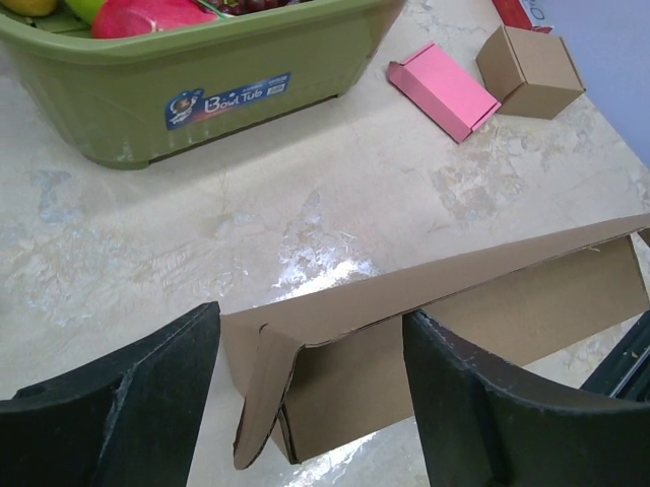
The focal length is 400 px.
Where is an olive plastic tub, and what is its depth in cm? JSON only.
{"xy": [132, 100], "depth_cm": 27.6}
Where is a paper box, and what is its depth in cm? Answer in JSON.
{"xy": [529, 20], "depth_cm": 61.2}
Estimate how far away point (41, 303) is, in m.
0.31
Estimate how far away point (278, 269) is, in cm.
38.3
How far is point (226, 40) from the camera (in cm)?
26.2
